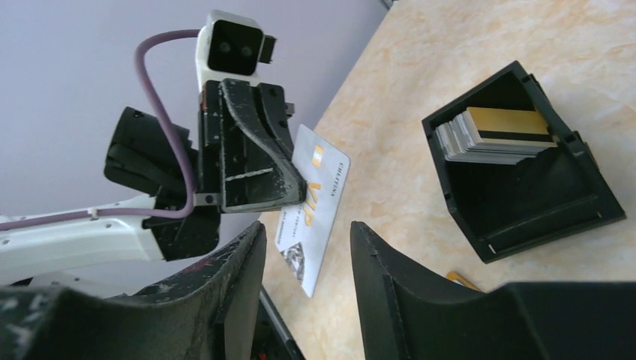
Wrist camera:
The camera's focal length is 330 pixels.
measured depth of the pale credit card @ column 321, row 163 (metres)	0.167
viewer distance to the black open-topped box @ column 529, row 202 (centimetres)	34.4
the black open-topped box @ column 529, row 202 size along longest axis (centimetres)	18.2
